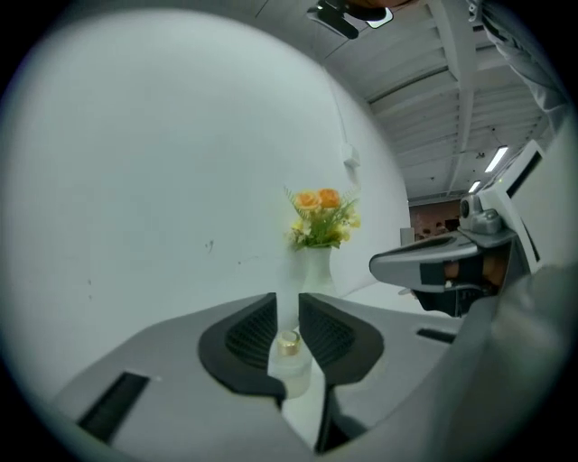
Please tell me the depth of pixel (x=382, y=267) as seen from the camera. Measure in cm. I'd say 11.1 cm.
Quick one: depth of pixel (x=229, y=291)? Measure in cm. I'd say 24.6 cm.
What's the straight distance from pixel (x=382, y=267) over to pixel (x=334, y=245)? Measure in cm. Around 16.8 cm, point to point.
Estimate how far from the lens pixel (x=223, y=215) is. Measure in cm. Its depth is about 24.7 cm.
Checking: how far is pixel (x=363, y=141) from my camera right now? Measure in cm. Maybe 74.7 cm.
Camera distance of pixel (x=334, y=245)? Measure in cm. Roughly 27.9 cm.
